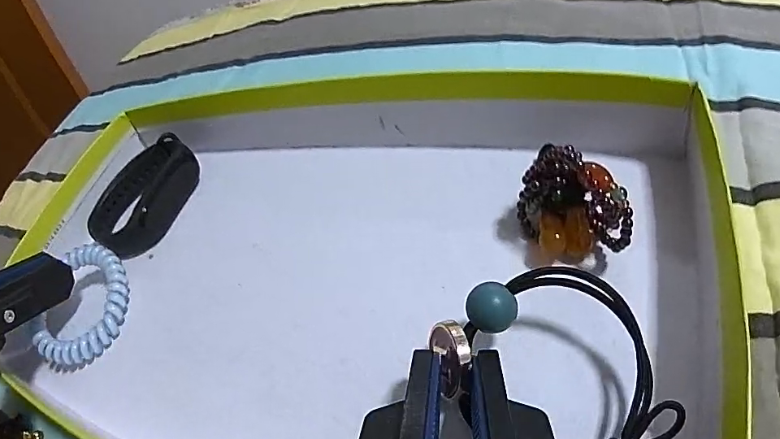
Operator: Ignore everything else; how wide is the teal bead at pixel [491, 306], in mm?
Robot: around 14 mm
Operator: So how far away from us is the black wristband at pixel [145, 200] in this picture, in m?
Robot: around 0.189 m
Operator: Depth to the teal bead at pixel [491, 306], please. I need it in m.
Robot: around 0.126 m
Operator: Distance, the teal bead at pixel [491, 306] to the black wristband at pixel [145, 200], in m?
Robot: around 0.161 m
